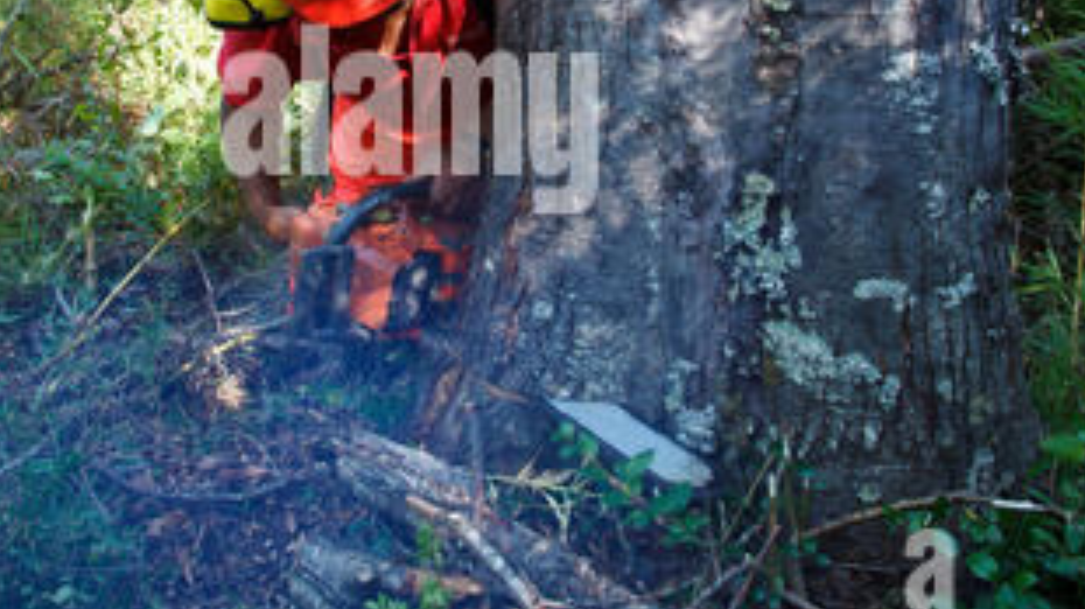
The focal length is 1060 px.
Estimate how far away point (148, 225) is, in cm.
169.1
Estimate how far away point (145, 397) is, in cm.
134.7
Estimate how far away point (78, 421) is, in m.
1.276
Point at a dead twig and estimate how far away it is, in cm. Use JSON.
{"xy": [922, 505], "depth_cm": 96.9}
